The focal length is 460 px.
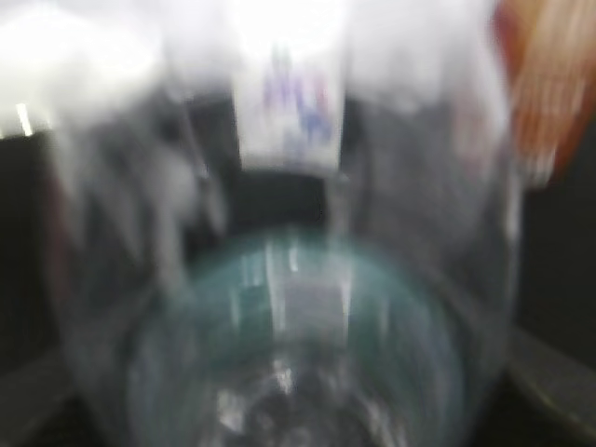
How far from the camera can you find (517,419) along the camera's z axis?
2.64 inches

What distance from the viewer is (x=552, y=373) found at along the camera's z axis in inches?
2.81

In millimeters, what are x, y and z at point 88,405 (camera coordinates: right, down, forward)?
(-35, 33, 76)

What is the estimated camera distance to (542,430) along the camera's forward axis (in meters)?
0.06

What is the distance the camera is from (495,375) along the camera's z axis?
7.4cm

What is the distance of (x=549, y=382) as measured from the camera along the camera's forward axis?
6.8 cm

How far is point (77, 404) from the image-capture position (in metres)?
0.07

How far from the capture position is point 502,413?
72 millimetres

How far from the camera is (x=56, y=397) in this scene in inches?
2.75

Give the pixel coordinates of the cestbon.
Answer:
(298, 308)
